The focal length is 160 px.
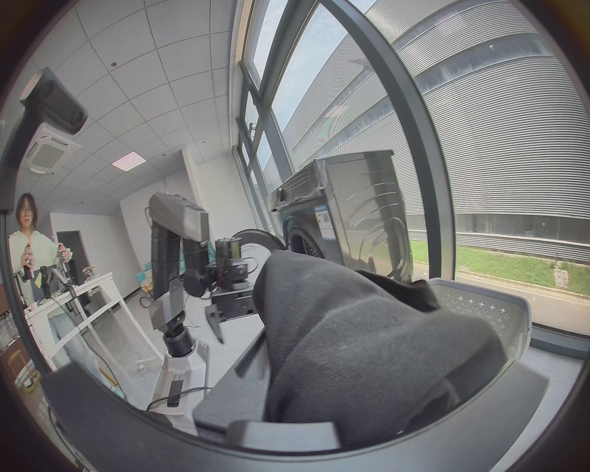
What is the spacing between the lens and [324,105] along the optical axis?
0.98m

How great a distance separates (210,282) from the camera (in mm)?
320

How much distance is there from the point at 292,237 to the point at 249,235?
0.29m

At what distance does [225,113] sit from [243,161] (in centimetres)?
183.8

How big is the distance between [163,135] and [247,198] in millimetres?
3054

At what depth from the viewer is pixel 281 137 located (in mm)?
1777

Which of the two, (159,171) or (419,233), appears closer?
(419,233)

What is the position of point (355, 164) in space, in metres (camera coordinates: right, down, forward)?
(0.206, -0.243, 0.493)

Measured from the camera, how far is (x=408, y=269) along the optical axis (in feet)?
2.17

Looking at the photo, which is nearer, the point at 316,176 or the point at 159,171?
the point at 316,176

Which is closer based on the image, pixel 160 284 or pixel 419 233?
pixel 160 284

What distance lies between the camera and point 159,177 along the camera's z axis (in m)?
3.94

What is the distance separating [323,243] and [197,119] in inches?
149.56

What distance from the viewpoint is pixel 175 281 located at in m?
0.34

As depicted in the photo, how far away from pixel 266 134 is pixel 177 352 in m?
2.28

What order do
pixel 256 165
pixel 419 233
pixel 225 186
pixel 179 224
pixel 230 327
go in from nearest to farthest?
pixel 179 224 → pixel 419 233 → pixel 230 327 → pixel 256 165 → pixel 225 186

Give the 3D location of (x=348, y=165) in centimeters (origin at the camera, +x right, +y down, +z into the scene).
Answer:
(17.4, -22.9, 48.1)

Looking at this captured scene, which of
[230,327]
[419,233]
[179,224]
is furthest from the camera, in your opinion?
[230,327]

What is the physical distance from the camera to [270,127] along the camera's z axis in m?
1.80

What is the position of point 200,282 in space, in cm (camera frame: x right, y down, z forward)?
(-20.7, 10.2, 31.0)

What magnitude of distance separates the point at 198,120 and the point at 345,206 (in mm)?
3850

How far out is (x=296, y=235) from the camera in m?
0.84

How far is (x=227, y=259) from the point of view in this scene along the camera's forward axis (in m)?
0.30
